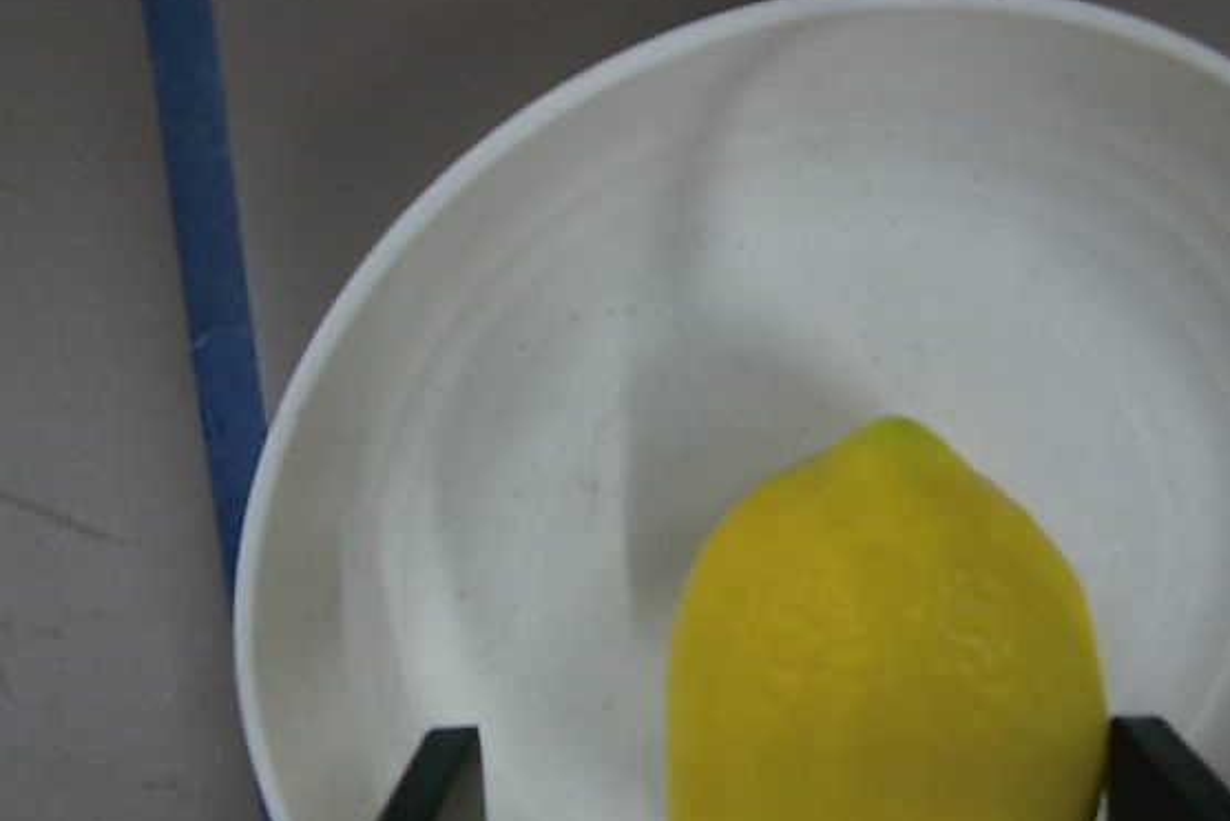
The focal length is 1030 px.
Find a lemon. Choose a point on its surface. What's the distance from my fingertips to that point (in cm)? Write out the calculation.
Where the fingertips would meet: at (788, 744), depth: about 16.0 cm
Lemon: at (883, 660), depth: about 12.3 cm
Ahead = object depth - fingertip depth = 12.3 - 16.0 = -3.7 cm
Right of the fingertips: about 0.9 cm
Down from the fingertips: about -2.3 cm
Distance = sqrt(ahead^2 + right^2 + down^2) = sqrt((-3.7)^2 + 0.9^2 + (-2.3)^2) = 4.4 cm
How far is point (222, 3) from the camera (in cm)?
15.3
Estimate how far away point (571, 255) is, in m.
0.16
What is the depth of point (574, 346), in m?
0.17
